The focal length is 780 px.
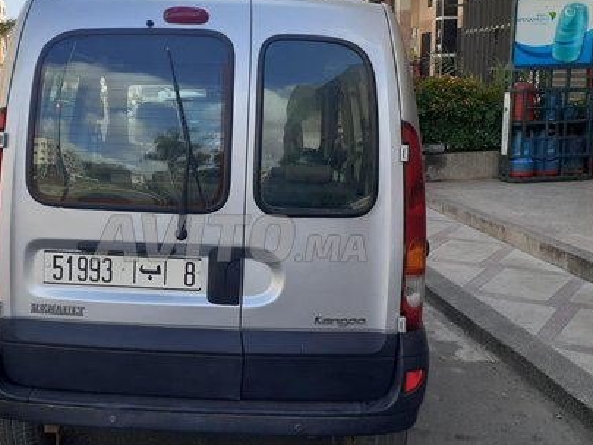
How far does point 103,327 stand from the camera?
280 cm

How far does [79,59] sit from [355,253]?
1217mm

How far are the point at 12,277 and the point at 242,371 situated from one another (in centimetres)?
92

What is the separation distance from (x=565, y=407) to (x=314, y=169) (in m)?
2.15

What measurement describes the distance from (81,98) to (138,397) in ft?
3.68

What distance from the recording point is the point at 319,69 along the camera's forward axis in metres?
2.83

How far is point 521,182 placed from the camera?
10.3 metres

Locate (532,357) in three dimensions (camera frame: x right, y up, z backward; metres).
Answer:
(1.34, -0.77, -4.55)

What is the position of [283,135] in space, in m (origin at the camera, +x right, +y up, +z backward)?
(-0.05, 0.31, -2.82)

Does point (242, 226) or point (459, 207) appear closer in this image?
point (242, 226)

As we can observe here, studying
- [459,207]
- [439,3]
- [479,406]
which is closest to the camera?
[479,406]

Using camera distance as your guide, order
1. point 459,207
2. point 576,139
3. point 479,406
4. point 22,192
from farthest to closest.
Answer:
point 576,139, point 459,207, point 479,406, point 22,192

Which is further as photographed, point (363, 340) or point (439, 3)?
point (439, 3)

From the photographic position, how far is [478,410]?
4.09 m

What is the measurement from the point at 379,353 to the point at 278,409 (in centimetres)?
42

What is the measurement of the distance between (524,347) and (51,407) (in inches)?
116

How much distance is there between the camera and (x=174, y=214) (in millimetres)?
2757

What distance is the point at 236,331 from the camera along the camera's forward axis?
2.80 m

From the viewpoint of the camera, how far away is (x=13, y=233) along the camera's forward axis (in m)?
2.76

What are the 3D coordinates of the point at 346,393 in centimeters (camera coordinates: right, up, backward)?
(18, -63, -288)

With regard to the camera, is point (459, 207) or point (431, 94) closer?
point (459, 207)

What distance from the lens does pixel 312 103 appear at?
9.28ft

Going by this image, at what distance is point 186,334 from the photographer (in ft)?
9.18
